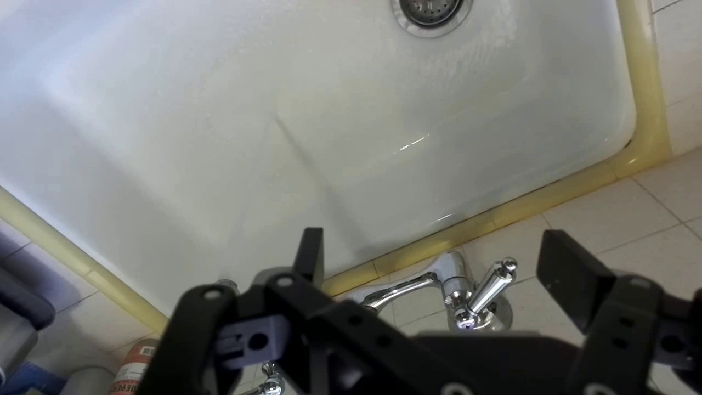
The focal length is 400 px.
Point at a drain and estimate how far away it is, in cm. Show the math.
Position in the image: (428, 17)
Opposite edges: (396, 18), (464, 18)
Apparent span = 464 - 396 = 68 px
Real span ≈ 9.2 cm
Depth = focal length * real span / apparent span = 400 * 9.2 / 68 = 54.1 cm
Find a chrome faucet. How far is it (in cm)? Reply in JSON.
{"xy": [479, 310], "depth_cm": 35.2}
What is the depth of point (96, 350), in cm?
66.7
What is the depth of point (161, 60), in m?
0.57
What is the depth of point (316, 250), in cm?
13.6
